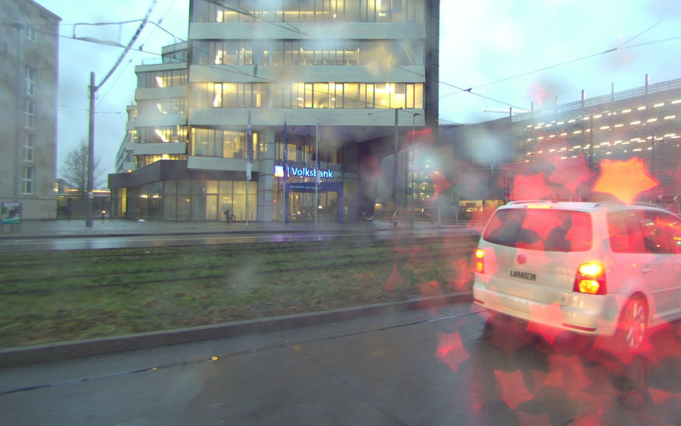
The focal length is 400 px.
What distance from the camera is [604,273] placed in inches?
163

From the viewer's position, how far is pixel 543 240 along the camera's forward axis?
4.55m

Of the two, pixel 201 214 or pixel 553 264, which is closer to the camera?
pixel 553 264

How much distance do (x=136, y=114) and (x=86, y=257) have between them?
166 feet

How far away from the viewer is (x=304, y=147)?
50.6 m

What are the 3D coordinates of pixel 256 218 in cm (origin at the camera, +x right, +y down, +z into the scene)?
(-800, 46, 3742)

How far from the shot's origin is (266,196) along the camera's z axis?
3574 cm

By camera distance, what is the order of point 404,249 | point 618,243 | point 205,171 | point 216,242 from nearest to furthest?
1. point 618,243
2. point 404,249
3. point 216,242
4. point 205,171

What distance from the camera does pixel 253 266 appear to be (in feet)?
28.4

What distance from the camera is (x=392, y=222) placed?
101ft

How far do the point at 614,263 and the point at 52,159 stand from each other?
3720 centimetres

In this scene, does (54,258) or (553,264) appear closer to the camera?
(553,264)

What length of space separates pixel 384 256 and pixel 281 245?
4644mm

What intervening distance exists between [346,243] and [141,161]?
4959 cm

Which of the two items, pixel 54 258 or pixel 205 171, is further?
pixel 205 171

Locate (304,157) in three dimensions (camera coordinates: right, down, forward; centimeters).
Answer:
(-467, -689, 5046)

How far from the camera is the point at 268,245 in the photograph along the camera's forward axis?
14.0 metres

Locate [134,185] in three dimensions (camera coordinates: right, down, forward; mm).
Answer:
(-25377, -3302, 48398)

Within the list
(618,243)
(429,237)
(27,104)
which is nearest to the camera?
(618,243)

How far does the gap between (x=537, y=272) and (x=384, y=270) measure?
13.7 ft

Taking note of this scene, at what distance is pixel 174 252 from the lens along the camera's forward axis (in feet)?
36.9

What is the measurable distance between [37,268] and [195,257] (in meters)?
3.27

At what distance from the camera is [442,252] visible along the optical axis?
40.2 ft
